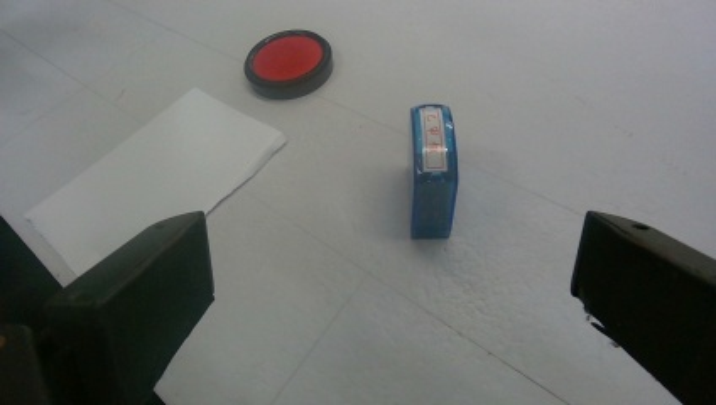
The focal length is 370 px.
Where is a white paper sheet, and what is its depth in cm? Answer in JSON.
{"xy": [161, 179], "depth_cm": 24.9}
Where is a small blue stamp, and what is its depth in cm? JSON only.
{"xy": [433, 169], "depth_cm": 15.9}
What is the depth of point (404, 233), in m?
0.21
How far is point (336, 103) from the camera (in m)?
0.27
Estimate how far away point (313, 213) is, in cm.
22.0
